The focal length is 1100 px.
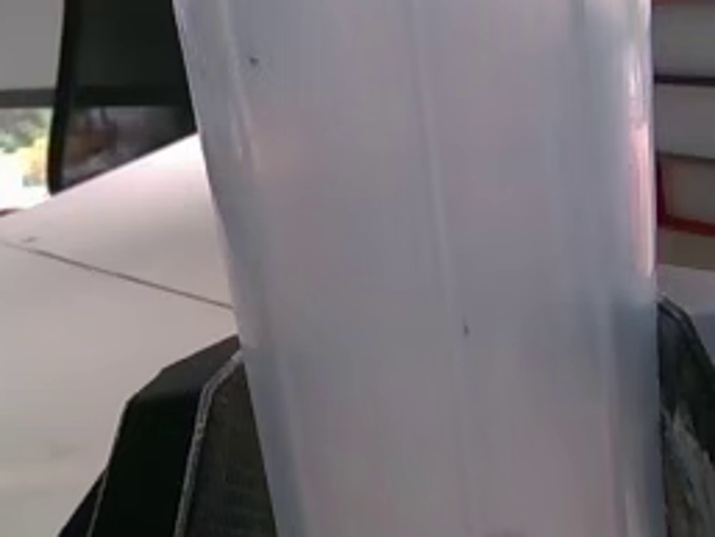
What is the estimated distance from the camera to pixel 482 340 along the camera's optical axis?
79 mm

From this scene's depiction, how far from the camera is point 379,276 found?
0.08 m

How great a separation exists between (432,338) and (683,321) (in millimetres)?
20

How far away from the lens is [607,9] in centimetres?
7.8

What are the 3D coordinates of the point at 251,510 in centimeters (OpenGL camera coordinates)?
(-0.8, -1.9, -8.7)

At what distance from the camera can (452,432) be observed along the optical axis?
80 mm

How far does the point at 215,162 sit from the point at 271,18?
0.044ft

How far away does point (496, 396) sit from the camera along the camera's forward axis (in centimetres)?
8.0

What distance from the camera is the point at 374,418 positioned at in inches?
3.21

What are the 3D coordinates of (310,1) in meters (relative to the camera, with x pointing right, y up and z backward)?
(-0.003, 0.018, -0.075)

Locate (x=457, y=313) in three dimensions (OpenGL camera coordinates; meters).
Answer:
(0.007, -0.003, -0.078)

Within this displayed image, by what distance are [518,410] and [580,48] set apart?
26mm

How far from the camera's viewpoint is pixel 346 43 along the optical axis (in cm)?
7.5

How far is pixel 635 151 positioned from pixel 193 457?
3.9 cm

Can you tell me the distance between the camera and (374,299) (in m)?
0.08

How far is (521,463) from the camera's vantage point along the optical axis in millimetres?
81

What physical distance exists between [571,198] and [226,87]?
2.6 cm
